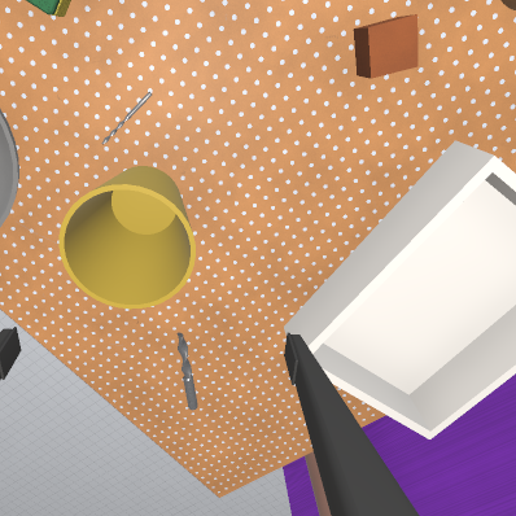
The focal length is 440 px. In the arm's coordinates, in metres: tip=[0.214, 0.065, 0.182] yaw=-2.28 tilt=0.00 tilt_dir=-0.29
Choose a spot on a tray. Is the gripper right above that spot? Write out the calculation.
Tray: pixel (453, 293)
Where the gripper would land: (176, 198)
Offset right in the image ≈ 0.230 m
Offset up in the image ≈ -0.077 m
Image right, in the arm's axes = (cos(yaw), sin(yaw)) = (cos(-2.28), sin(-2.28)) = (-0.651, -0.759)
Image up, in the arm's axes = (-sin(yaw), cos(yaw)) = (0.759, -0.651)
Move = offset right * image right + offset up * image up = 0.230 * (-0.651, -0.759) + (-0.077) * (0.759, -0.651) = (-0.208, -0.124) m
New position = tip + move = (0.214, 0.065) + (-0.208, -0.124) = (0.006, -0.059) m
Length of the move = sqrt((-0.208)^2 + (-0.124)^2) = 0.242 m
Lined up (within 0.02 m)? 0.242 >= 0.02, so no
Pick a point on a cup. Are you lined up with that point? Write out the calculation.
Cup: pixel (130, 240)
Where the gripper would land: (176, 198)
Offset right in the image ≈ -0.034 m
Offset up in the image ≈ -0.029 m
Image right, in the arm's axes = (cos(yaw), sin(yaw)) = (cos(-2.28), sin(-2.28)) = (-0.651, -0.759)
Image up, in the arm's axes = (-sin(yaw), cos(yaw)) = (0.759, -0.651)
Move = offset right * image right + offset up * image up = -0.034 * (-0.651, -0.759) + (-0.029) * (0.759, -0.651) = (0.000, 0.045) m
New position = tip + move = (0.214, 0.065) + (0.000, 0.045) = (0.214, 0.110) m
Length of the move = sqrt(0.000^2 + 0.045^2) = 0.045 m
Lined up (within 0.02 m)? 0.045 >= 0.02, so no
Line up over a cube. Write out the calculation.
Cube: pixel (387, 47)
Where the gripper would land: (176, 198)
Offset right in the image ≈ 0.126 m
Offset up in the image ≈ 0.102 m
Image right, in the arm's axes = (cos(yaw), sin(yaw)) = (cos(-2.28), sin(-2.28)) = (-0.651, -0.759)
Image up, in the arm's axes = (-sin(yaw), cos(yaw)) = (0.759, -0.651)
Move = offset right * image right + offset up * image up = 0.126 * (-0.651, -0.759) + 0.102 * (0.759, -0.651) = (-0.005, -0.162) m
New position = tip + move = (0.214, 0.065) + (-0.005, -0.162) = (0.209, -0.097) m
Length of the move = sqrt((-0.005)^2 + (-0.162)^2) = 0.162 m
Already lined up (within 0.02 m)? 0.162 >= 0.02, so no
